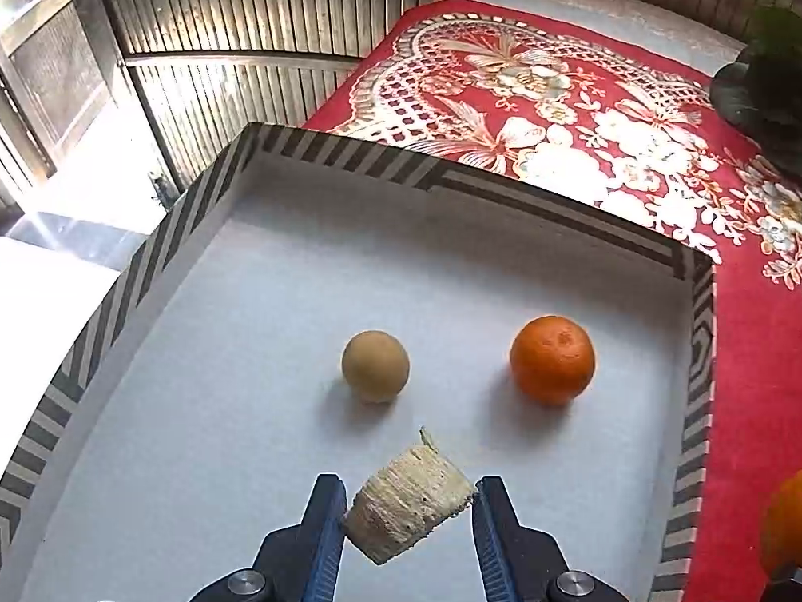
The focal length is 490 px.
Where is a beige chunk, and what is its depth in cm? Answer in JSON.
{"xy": [419, 489], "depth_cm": 10.3}
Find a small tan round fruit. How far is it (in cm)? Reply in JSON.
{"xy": [375, 360], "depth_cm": 17.0}
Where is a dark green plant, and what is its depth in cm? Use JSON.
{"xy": [779, 93], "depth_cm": 25.1}
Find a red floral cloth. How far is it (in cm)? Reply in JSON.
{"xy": [601, 121], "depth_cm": 26.8}
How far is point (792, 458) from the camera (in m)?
0.176
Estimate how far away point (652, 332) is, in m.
0.200
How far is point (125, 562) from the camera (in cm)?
15.5
